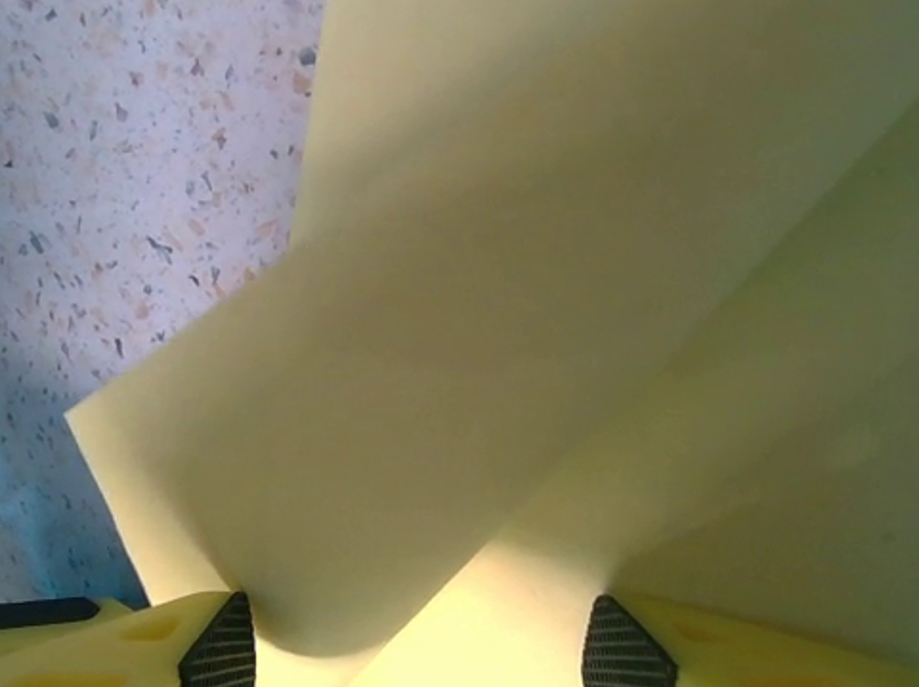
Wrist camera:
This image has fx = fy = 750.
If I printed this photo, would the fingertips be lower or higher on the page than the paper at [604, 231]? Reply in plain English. The fingertips are lower in the photo.
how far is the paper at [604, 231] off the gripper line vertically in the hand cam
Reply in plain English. The gripper's vertical error to the paper at [604, 231], expressed in its own frame, is 4.9cm up.
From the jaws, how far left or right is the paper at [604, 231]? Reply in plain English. Taken left-right from the claw, the paper at [604, 231] is located 1.8cm right.
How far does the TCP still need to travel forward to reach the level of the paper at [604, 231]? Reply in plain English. For the fingertips to be even with the paper at [604, 231], the arm must advance 0.7cm.
